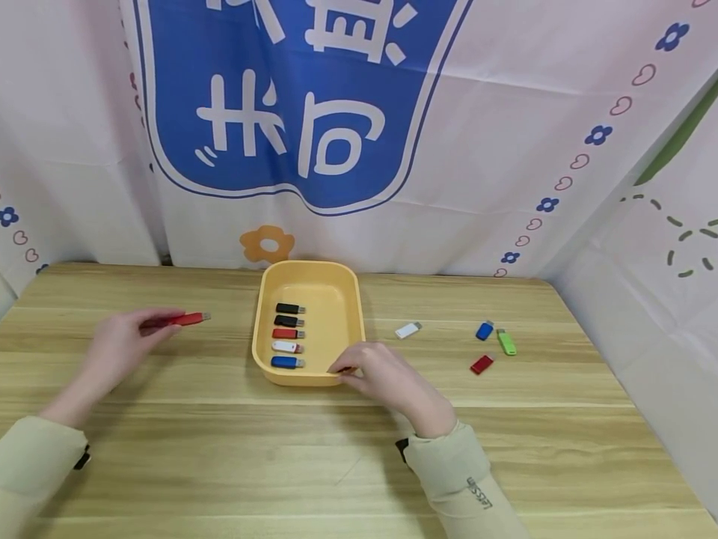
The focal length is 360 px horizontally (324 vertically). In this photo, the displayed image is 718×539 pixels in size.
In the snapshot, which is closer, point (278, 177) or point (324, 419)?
point (324, 419)

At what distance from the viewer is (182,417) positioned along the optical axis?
0.463 m

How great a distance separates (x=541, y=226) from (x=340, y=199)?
1.280 feet

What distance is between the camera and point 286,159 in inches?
21.12

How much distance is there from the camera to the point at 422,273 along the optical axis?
77.3 centimetres

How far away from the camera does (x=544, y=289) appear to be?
790 millimetres

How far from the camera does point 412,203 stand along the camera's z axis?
632mm

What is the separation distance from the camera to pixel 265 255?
2.201 feet

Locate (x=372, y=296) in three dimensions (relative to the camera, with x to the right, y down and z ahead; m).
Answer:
(0.025, 0.058, 0.694)

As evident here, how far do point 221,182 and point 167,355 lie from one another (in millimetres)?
306

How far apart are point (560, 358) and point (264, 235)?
562mm

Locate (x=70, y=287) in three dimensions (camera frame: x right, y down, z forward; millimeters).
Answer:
(-510, 35, 592)

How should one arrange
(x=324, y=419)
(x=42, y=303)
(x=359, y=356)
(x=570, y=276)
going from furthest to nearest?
(x=570, y=276), (x=42, y=303), (x=324, y=419), (x=359, y=356)

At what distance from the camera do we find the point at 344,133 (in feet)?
1.695

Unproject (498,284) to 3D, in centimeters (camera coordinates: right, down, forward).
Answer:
(28.9, 3.4, 78.1)

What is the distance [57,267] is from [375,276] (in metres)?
0.608

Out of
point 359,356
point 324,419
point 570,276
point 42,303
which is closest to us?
point 359,356

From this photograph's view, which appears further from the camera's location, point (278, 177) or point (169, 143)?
point (278, 177)

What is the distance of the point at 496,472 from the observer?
0.490m

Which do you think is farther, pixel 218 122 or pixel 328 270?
pixel 328 270

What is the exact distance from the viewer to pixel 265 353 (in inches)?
21.64

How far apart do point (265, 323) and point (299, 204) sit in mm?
231

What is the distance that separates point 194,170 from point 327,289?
0.312 meters
